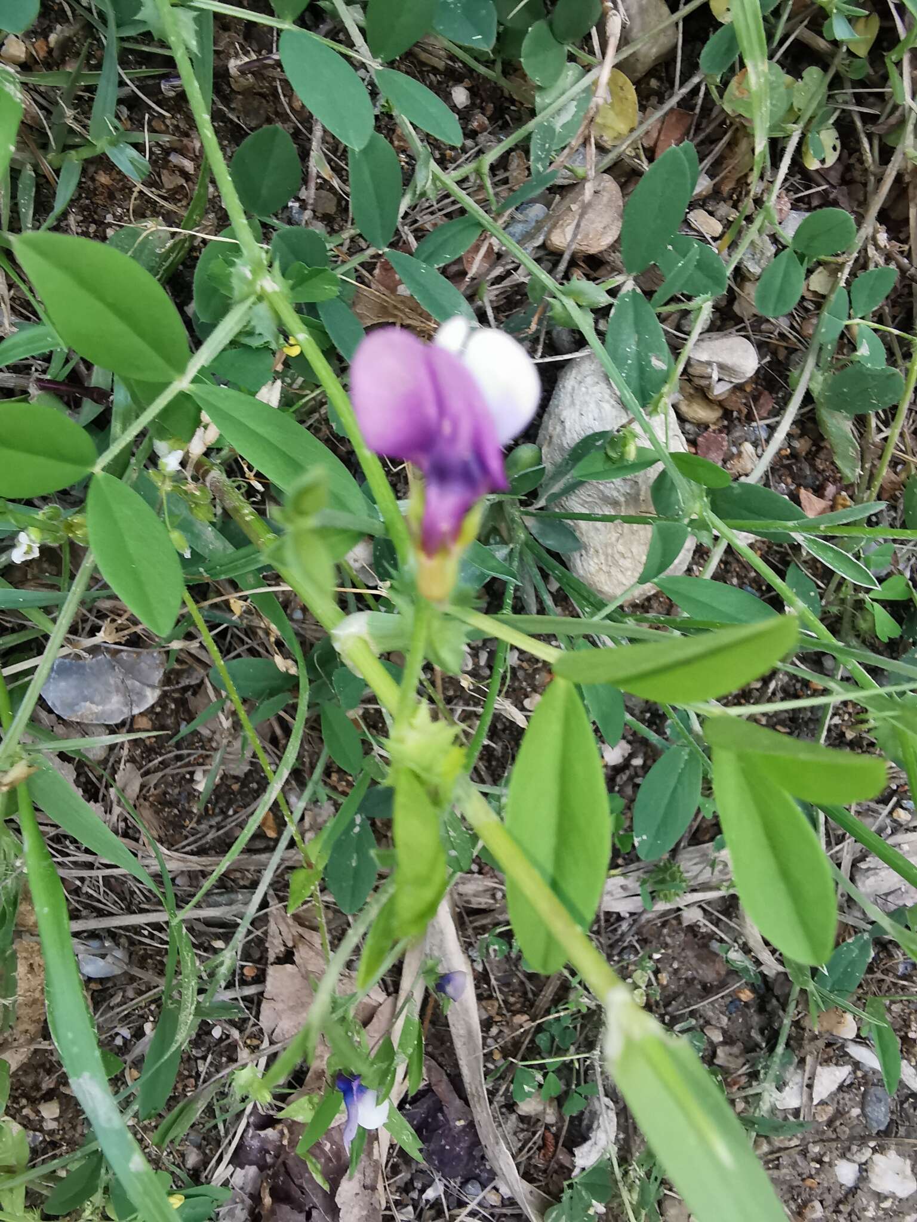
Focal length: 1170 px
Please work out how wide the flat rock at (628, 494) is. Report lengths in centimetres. 2.4 cm.
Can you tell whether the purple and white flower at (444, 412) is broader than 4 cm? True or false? False.
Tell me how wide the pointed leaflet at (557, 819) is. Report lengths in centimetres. 1.0 cm.
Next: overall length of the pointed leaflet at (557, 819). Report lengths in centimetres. 2.9 cm.
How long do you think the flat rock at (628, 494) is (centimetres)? 4.2 cm.
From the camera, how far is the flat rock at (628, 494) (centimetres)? 19.8 cm.
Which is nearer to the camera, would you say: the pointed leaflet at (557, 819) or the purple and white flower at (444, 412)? The purple and white flower.
